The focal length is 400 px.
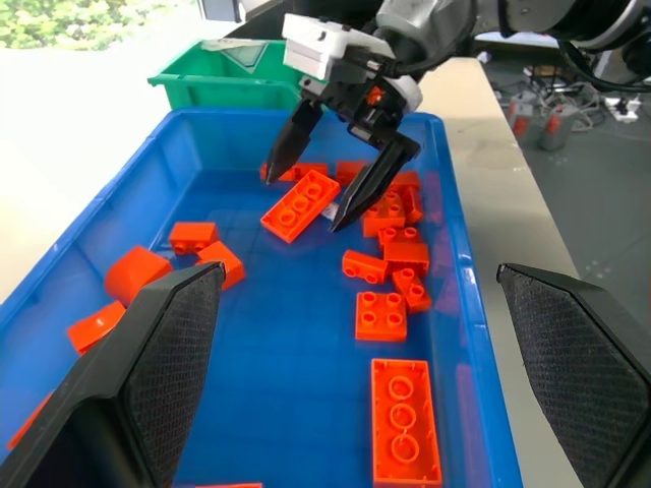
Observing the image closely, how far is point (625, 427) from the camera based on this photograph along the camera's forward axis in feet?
0.199

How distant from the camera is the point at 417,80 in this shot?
275 millimetres

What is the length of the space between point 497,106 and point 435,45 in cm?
28.2

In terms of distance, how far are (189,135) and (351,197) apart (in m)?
0.168

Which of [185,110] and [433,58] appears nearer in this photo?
[433,58]

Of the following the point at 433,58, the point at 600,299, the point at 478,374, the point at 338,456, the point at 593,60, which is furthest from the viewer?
the point at 593,60

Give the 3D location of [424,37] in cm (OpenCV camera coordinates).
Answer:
(6.3, -13.4, 25.0)

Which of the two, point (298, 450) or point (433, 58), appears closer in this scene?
point (298, 450)

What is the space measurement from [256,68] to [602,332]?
44.9 centimetres

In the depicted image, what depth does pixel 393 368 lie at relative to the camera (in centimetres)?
21.3

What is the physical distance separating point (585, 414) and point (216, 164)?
344mm

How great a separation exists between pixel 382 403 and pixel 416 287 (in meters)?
0.078

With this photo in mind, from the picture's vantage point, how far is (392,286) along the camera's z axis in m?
0.262

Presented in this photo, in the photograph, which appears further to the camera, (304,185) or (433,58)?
(304,185)

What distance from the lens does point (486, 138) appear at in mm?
432

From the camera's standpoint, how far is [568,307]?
0.075m

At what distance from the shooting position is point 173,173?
327 mm

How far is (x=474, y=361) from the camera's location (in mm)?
165

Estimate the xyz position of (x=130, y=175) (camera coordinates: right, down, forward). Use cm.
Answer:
(-13.2, -5.1, 27.3)

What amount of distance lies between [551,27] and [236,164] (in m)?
0.262

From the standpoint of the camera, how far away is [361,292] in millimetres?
258

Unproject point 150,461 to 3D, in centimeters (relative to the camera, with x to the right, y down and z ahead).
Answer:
(-2.7, 3.3, 6.3)

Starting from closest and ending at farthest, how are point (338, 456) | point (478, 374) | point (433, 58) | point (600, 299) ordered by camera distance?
point (600, 299) < point (478, 374) < point (338, 456) < point (433, 58)
